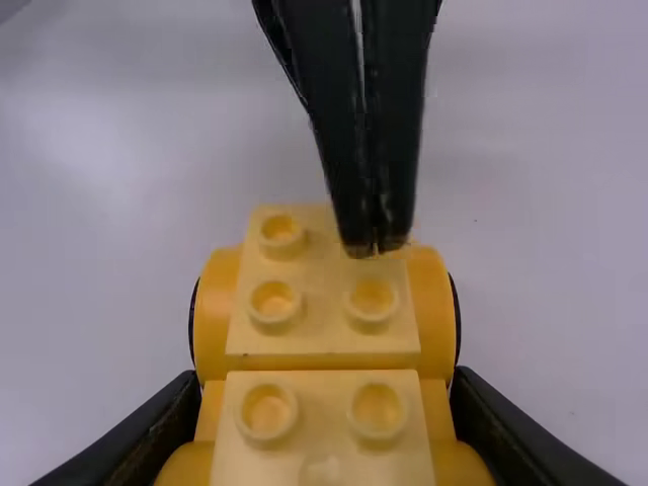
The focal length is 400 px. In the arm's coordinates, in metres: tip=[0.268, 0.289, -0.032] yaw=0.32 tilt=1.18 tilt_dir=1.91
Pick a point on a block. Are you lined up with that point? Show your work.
Block: at (294, 427)
Spot straight below the gripper: (328, 393)
Offset right in the picture ~ -0.004 m
Offset up in the picture ~ -0.018 m
Picture right, in the arm's axes = (cos(yaw), sin(yaw)) = (cos(0.32), sin(0.32)) = (0.949, 0.315)
Picture up, in the arm's axes = (-sin(yaw), cos(yaw)) = (-0.315, 0.949)
Move = offset right * picture right + offset up * picture up = -0.004 * (0.949, 0.315) + (-0.018) * (-0.315, 0.949) = (0.002, -0.018) m
Target = tip + move = (0.268, 0.289) + (0.002, -0.018) = (0.270, 0.271) m
Distance to move = sqrt(0.002**2 + (-0.018)**2) = 0.018 m
Lined up (within 0.02 m)? 0.018 < 0.02, so yes
